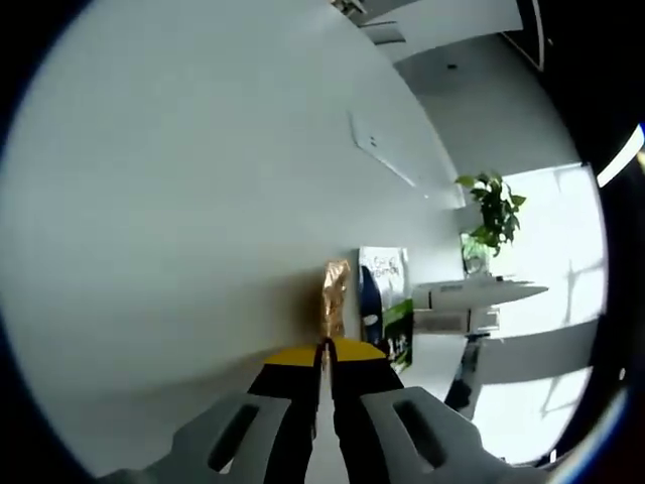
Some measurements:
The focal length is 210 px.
(1) Is distance camera to the white table near (181, 202) smaller than 4 cm?
Solution: No
(2) Pick the farther one: the spot at pixel (464, 340) or the spot at pixel (248, 307).
Solution: The spot at pixel (464, 340)
(3) Is the potted plant near (493, 207) set back farther from the camera than the spot at pixel (399, 366)?
Solution: Yes
(4) Taking depth into account, what's the distance between the potted plant near (493, 207) and the white table near (181, 202)?
Solution: 104.1 cm
(5) Compare the depth of the spot at pixel (334, 139) and the spot at pixel (201, 242). Which is farther?
Solution: The spot at pixel (334, 139)
(6) Estimate how far from the lens the spot at pixel (478, 200) is.
Solution: 78.2 cm
